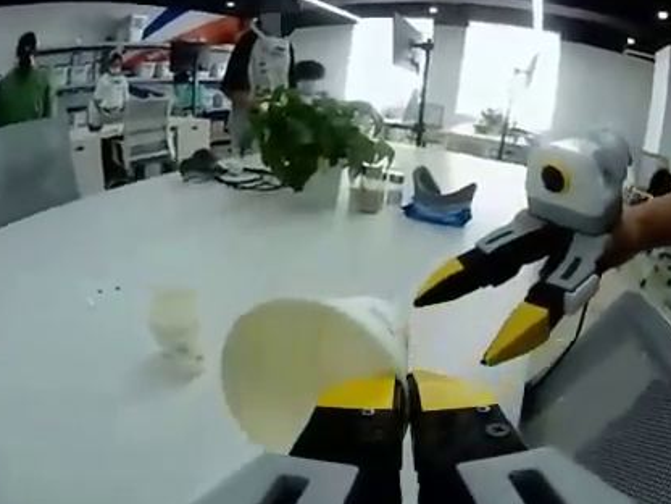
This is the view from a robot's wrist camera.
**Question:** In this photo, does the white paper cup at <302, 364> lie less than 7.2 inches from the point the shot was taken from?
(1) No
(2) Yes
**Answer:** 2

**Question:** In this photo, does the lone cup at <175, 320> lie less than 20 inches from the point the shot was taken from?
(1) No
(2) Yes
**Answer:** 2

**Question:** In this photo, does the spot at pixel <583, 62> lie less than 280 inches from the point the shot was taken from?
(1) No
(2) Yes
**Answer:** 2

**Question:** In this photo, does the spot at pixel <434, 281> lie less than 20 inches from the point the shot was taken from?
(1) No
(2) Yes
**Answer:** 2

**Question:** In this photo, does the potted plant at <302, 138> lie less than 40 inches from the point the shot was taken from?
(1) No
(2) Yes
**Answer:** 2

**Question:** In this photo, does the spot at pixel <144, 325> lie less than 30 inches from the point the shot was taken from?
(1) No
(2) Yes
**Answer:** 2

